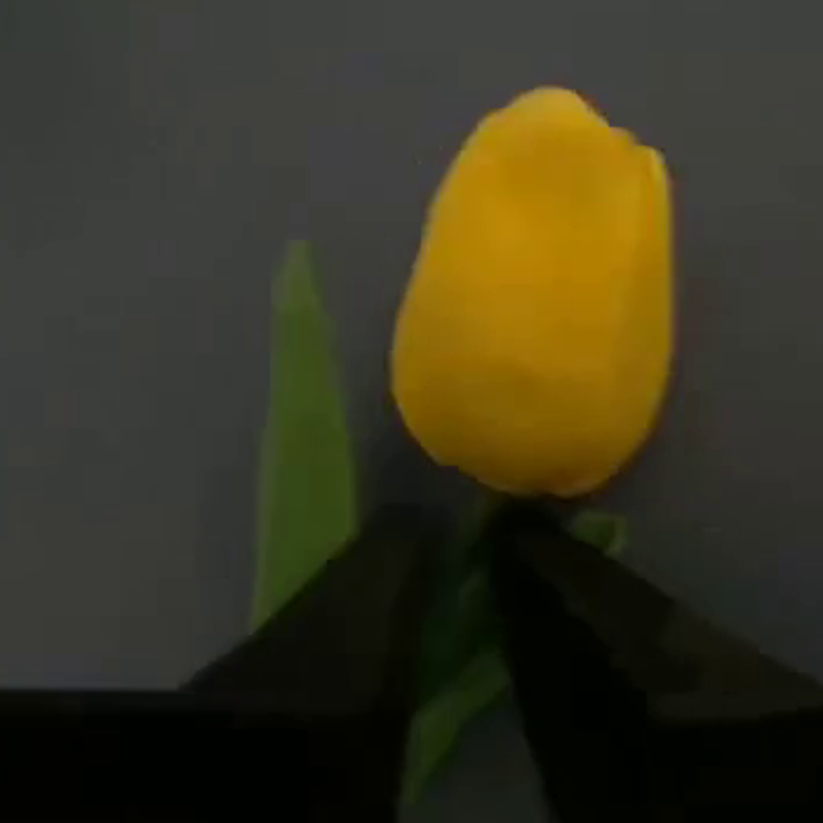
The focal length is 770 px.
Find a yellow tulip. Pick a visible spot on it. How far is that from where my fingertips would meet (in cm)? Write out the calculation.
Where the fingertips would meet: pixel (464, 532), depth ≈ 10.9 cm
Yellow tulip: pixel (537, 295), depth ≈ 8.2 cm
Forward = object depth - fingertip depth = 8.2 - 10.9 = -2.7 cm
Right of the fingertips ≈ 0.5 cm
Down from the fingertips ≈ -3.0 cm
Straight-line distance = √(forward² + right² + down²) = √((-2.7)² + 0.5² + (-3.0)²) = 4.1 cm
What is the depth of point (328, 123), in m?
0.128
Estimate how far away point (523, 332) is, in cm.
8.2
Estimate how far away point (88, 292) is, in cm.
14.1
